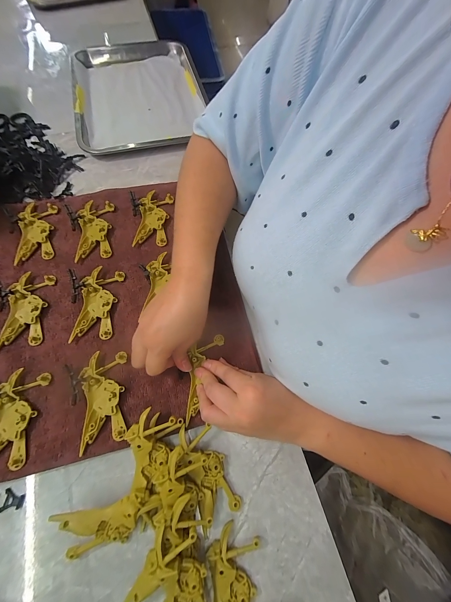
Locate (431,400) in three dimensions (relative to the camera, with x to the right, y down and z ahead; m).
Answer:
(0.143, 0.069, 0.157)

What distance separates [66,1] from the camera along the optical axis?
60.9 centimetres

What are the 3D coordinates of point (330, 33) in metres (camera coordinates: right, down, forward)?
(0.073, -0.187, 0.159)

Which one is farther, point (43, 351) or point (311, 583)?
point (43, 351)

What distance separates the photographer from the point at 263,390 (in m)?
0.225

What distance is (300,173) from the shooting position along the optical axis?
18.9 centimetres

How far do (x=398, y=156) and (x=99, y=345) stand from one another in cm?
34.7

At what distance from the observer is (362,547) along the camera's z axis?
59.9cm

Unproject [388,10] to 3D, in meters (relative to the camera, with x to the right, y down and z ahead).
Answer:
(0.100, -0.179, 0.139)

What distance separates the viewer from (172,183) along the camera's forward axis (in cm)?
40.8

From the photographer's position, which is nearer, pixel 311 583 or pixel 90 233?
pixel 311 583

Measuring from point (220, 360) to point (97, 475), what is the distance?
18.4 cm

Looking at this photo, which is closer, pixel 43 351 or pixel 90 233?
pixel 43 351

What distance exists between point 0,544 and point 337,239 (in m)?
0.431

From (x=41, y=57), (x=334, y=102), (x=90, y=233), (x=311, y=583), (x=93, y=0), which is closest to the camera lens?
(x=334, y=102)

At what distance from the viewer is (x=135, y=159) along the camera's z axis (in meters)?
0.424

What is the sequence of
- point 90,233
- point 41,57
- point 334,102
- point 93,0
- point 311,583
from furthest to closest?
point 93,0 → point 41,57 → point 90,233 → point 311,583 → point 334,102

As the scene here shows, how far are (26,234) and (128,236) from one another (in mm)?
146

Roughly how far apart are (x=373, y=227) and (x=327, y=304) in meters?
0.066

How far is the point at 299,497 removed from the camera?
251 mm

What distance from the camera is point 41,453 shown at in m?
0.250

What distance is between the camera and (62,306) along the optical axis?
31.3 centimetres

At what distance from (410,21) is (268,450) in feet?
1.219
